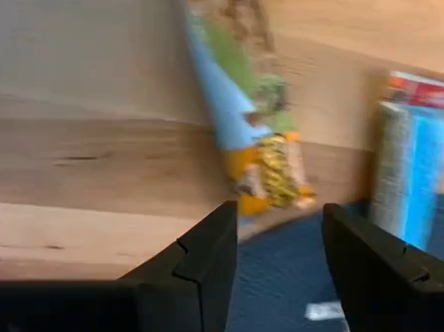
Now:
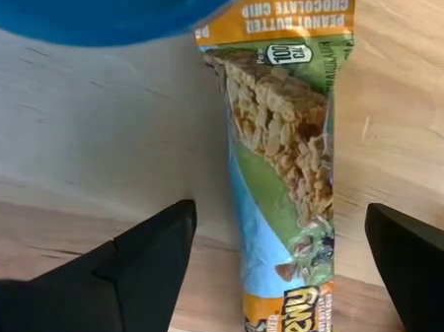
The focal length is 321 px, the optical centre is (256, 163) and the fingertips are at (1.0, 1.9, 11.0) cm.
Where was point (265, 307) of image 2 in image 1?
[243, 159]
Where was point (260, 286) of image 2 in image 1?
[232, 137]
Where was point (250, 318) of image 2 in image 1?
[232, 175]
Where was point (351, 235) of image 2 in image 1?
[300, 101]
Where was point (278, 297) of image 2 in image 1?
[250, 145]
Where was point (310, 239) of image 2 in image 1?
[266, 89]
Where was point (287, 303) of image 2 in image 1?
[260, 151]
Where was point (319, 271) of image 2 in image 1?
[280, 119]
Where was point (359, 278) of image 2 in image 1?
[316, 140]
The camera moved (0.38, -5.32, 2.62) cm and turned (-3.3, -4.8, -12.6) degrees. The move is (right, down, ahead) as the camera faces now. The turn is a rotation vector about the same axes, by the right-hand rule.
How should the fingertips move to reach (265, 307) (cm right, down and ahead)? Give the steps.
Match in image 1: (243, 159)
Lens distortion: small
Corrected for the turn = (243, 159) rotated by (3.3, 4.8, 12.6) degrees = (273, 141)
Parallax in y = 141 - 307 = -166 px
Pixels from centre = 141 - 163 = -22 px
Depth = (focal length · move down - pixels from centre · move ahead) / parallax = (321 · (-5.32) - (-22) · 2.62) / (-166) = (-1707.72 - (-57.64)) / (-166) = -1650.08 / (-166) = 9.9 cm
Right of the camera = (x - centre x) · depth / focal length = (265 - 256) · 9.9 / 321 = 0.3 cm
Down from the camera = (y - centre y) · depth / focal length = (307 - 163) · 9.9 / 321 = 4.4 cm
From the fingertips = (right, down, depth) - fingertips = (0.3, 4.4, 9.9) - (1.0, 1.9, 11.0) = (-0.7, 2.5, -1.1) cm
Between the fingers? no
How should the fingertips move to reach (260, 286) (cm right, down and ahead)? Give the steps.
Match in image 1: (232, 137)
Lens distortion: small
Corrected for the turn = (232, 137) rotated by (3.3, 4.8, 12.6) degrees = (267, 117)
Parallax in y = 117 - 286 = -169 px
Pixels from centre = 117 - 163 = -46 px
Depth = (focal length · move down - pixels from centre · move ahead) / parallax = (321 · (-5.32) - (-46) · 2.62) / (-169) = (-1707.72 - (-120.52)) / (-169) = -1587.2 / (-169) = 9.4 cm
Right of the camera = (x - centre x) · depth / focal length = (260 - 256) · 9.4 / 321 = 0.1 cm
Down from the camera = (y - centre y) · depth / focal length = (286 - 163) · 9.4 / 321 = 3.6 cm
From the fingertips = (right, down, depth) - fingertips = (0.1, 3.6, 9.4) - (1.0, 1.9, 11.0) = (-0.9, 1.7, -1.6) cm
Between the fingers? maybe
